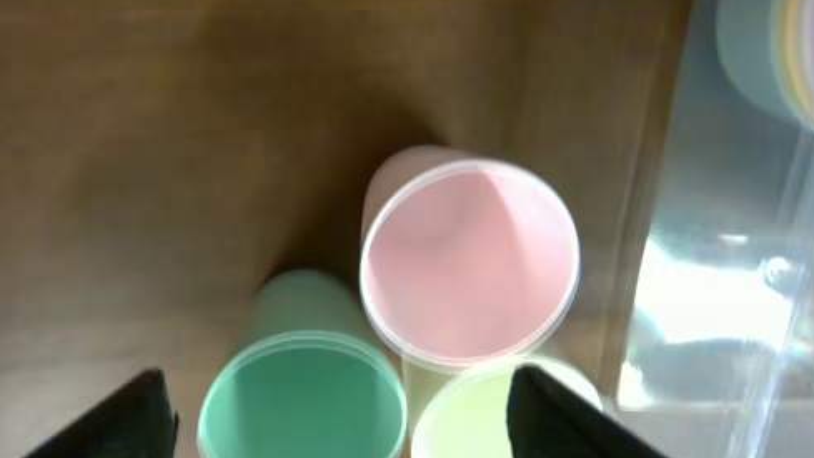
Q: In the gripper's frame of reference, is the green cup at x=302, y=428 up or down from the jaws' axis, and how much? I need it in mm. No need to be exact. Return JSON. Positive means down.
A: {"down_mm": 114}
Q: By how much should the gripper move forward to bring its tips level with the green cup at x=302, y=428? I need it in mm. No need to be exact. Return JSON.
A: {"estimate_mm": 93}
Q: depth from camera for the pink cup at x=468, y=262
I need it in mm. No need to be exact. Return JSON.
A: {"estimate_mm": 248}
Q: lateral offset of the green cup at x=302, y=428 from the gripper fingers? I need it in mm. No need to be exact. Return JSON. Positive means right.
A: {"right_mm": -19}
